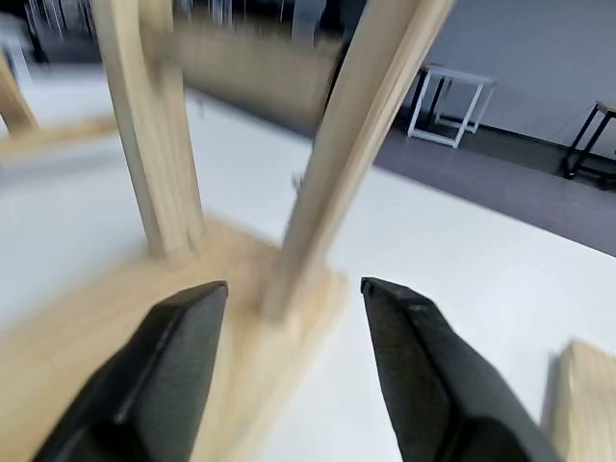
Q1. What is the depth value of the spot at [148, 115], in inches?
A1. 6.0 in.

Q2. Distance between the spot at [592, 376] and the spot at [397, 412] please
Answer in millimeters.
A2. 174 mm.

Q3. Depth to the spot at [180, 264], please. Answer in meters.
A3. 0.192 m.

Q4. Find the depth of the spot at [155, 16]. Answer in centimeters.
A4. 13.4 cm.

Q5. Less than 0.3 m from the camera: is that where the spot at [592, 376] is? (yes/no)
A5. Yes.

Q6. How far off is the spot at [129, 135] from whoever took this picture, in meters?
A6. 0.156 m.

